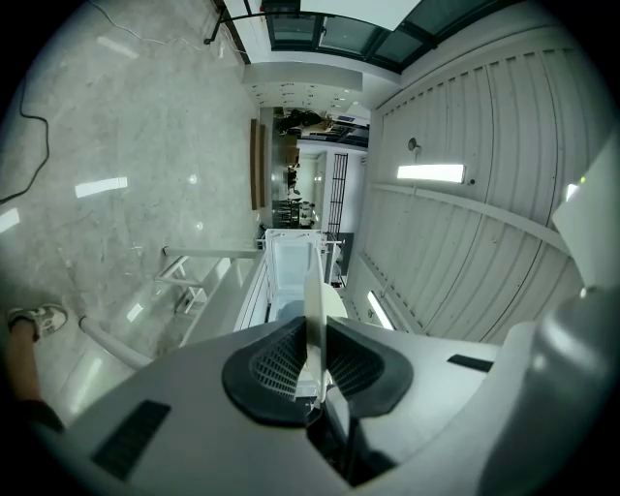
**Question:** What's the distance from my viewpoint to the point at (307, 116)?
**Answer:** 2.79 m

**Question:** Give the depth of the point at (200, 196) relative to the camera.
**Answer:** 1.19 m

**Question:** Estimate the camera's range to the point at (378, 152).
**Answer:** 2.95 m

